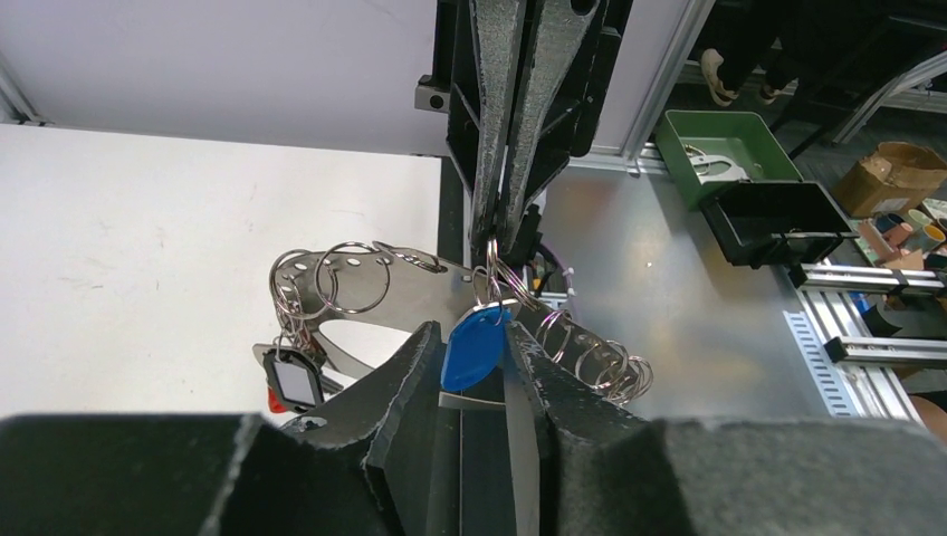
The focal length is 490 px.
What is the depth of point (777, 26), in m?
1.842
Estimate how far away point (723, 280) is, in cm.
71.8
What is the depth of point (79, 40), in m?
0.668
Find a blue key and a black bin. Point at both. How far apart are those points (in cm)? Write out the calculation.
Blue key: at (478, 335), depth ≈ 16.3 cm
Black bin: at (757, 217), depth ≈ 78.9 cm
Difference in the image plane ≈ 47.0 cm
Depth difference = 78.9 − 16.3 = 62.6 cm
Total distance = √(difference in the image plane² + depth difference²) = √(47.0² + 62.6²) = 78.3 cm
